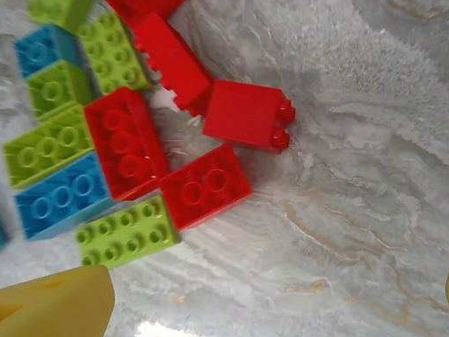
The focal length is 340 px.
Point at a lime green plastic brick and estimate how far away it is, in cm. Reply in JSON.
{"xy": [137, 231], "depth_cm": 20.9}
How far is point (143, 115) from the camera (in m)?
0.21
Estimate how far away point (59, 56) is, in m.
0.22
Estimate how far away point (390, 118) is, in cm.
19.7
